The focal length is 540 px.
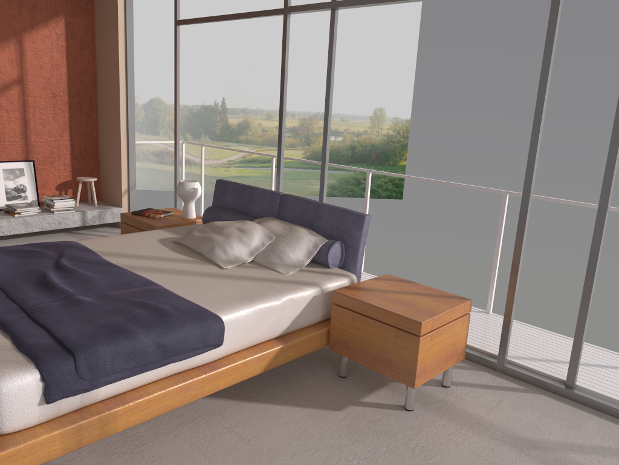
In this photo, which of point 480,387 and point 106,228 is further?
point 106,228

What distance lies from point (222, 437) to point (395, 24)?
22.8m

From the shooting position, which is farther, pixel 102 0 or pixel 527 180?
pixel 102 0

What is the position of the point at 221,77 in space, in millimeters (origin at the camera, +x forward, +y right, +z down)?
(22543, -3699, -6495)

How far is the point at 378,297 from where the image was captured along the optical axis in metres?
3.16

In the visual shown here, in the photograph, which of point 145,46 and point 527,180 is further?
point 145,46

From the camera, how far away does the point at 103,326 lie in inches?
96.5

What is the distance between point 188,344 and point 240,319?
1.18 feet

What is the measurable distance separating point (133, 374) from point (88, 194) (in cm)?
488

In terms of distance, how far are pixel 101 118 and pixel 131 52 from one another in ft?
3.13

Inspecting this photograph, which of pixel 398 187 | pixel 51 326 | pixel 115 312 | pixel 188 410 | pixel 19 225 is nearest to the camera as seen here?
pixel 51 326

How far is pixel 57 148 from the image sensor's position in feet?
21.4

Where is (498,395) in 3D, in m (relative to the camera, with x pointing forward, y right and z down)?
(3.25, 1.14, 0.99)

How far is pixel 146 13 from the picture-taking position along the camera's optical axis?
2163cm

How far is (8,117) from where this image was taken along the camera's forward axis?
6062mm

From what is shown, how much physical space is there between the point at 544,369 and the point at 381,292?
1220 mm

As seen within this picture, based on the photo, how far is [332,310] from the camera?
3258 mm

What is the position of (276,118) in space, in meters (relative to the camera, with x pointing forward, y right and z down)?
(23.19, -1.43, -4.93)

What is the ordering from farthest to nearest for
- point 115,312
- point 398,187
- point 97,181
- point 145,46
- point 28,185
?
point 398,187, point 145,46, point 97,181, point 28,185, point 115,312

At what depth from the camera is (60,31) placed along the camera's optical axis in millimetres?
6274

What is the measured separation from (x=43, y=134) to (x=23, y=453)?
5.17 metres

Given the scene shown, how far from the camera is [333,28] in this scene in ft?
13.7

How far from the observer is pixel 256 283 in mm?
3258
